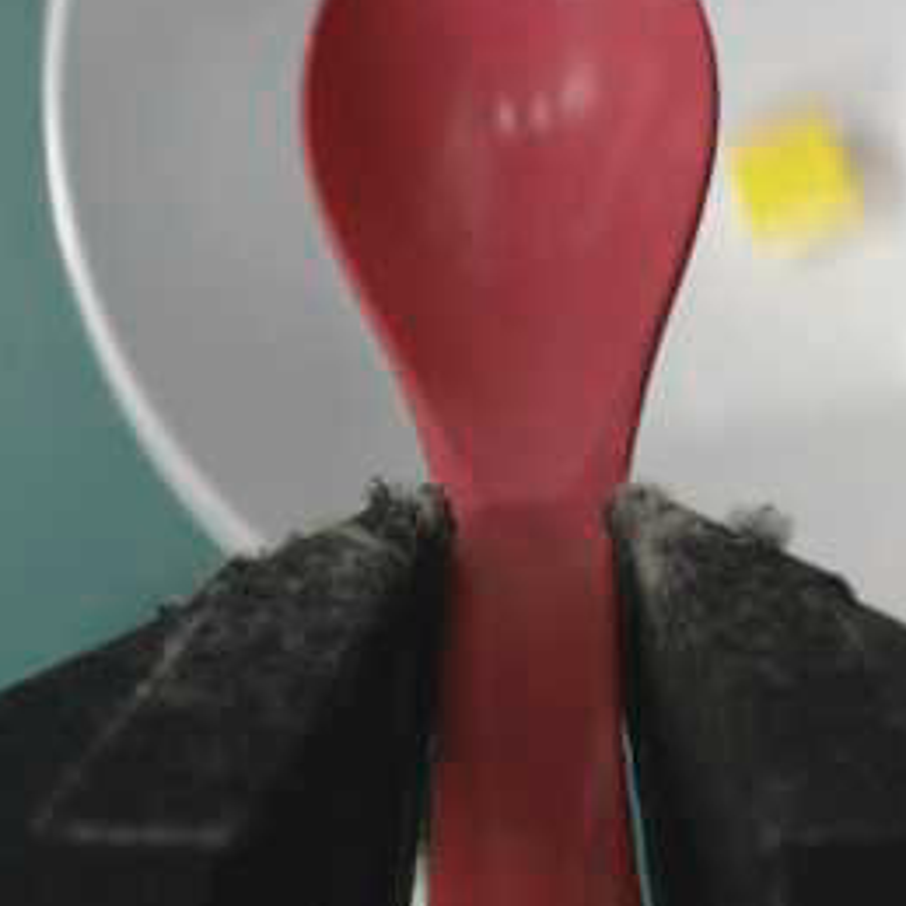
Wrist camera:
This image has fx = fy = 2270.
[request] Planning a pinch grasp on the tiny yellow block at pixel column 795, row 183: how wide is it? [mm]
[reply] roughly 15 mm
